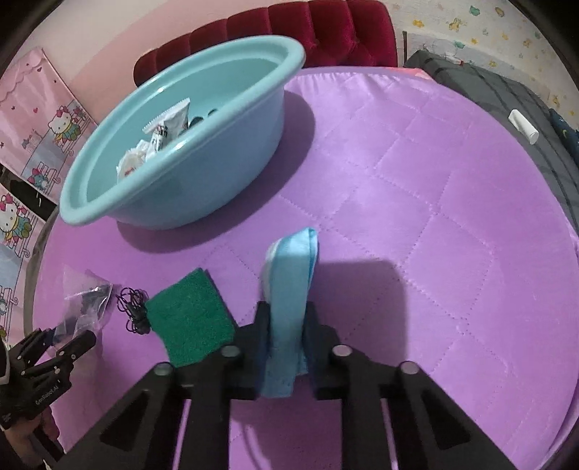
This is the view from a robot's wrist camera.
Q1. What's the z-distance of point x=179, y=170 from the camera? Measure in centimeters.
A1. Approximately 11.1cm

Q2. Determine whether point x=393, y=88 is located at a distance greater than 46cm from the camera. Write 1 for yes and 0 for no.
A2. 0

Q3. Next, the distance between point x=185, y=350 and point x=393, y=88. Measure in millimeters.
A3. Approximately 358mm

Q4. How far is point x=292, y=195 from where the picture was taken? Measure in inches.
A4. Approximately 7.0in

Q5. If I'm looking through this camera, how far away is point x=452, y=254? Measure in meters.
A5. Approximately 0.124m

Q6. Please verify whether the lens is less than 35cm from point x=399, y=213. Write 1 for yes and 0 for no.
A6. 1

